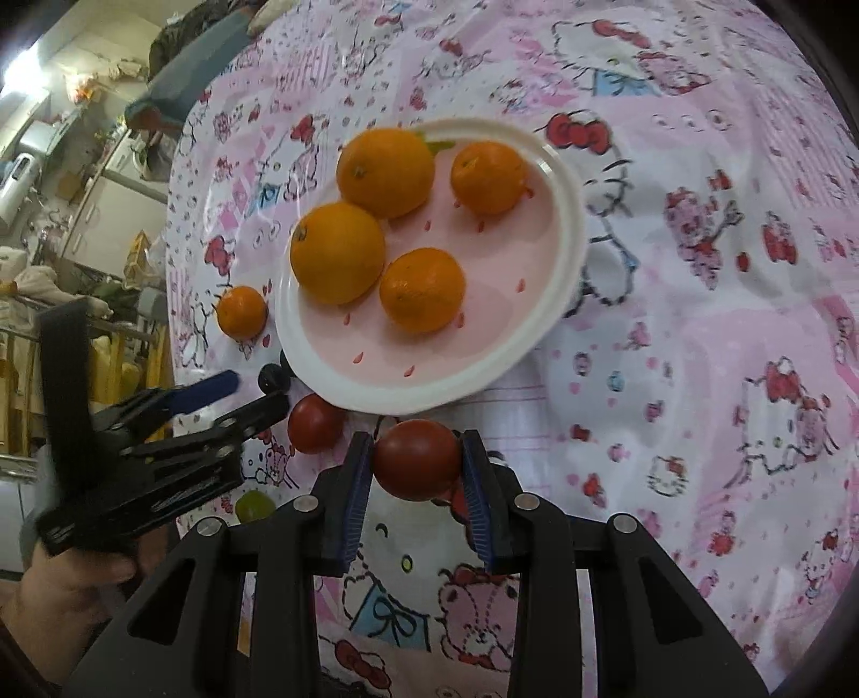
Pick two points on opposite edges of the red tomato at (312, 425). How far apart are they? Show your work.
Real size ≈ 3.4 cm
Endpoints: (290, 413), (339, 441)
Size in the image = √((339 − 290)² + (441 − 413)²) = 56 px
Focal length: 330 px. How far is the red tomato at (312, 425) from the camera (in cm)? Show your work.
Depth = focal length × real size / size in the image = 330 × 3.4 / 56 = 20.0 cm
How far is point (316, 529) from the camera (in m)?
0.071
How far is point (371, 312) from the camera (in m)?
0.203
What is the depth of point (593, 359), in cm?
13.3
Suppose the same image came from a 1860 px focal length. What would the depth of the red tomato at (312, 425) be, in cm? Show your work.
Depth = focal length × real size / size in the image = 1860 × 3.4 / 56 = 112.9 cm
